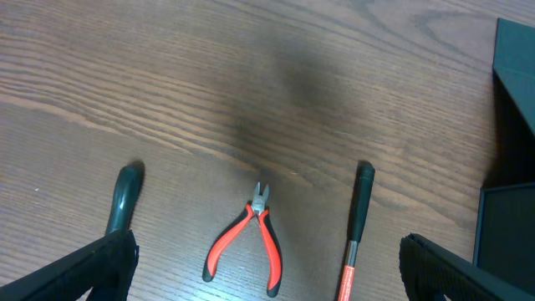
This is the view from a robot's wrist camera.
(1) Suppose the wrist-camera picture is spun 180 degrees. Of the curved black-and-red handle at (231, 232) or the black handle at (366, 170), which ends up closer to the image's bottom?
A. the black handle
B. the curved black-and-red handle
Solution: A
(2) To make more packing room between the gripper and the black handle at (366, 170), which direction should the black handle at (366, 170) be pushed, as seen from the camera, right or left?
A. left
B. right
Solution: B
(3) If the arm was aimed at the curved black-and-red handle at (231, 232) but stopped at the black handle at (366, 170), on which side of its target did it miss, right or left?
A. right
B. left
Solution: A
